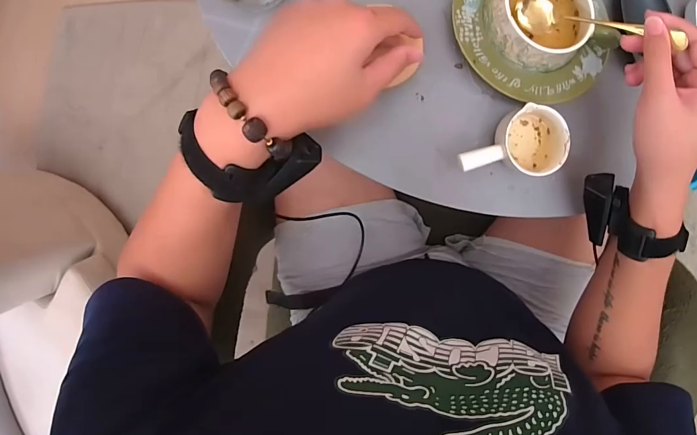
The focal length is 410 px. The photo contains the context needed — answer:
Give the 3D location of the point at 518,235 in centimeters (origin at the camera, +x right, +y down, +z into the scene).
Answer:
(25.1, 3.0, 56.6)

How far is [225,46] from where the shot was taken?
40.5cm

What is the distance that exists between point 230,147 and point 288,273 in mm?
349

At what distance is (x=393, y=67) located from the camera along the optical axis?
0.948 feet

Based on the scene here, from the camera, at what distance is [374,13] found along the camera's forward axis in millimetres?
251

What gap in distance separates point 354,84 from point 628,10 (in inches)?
12.07

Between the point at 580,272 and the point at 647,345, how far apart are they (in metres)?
0.188

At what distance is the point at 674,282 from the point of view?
1.524ft

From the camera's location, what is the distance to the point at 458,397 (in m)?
0.264

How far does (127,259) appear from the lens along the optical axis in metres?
0.329

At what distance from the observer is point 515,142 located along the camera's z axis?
360 millimetres

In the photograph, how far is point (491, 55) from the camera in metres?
0.337

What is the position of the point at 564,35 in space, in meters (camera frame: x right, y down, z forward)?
(0.205, -0.172, 0.320)

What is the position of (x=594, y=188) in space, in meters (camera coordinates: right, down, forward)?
(0.213, -0.023, 0.307)

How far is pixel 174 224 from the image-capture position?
0.303 meters
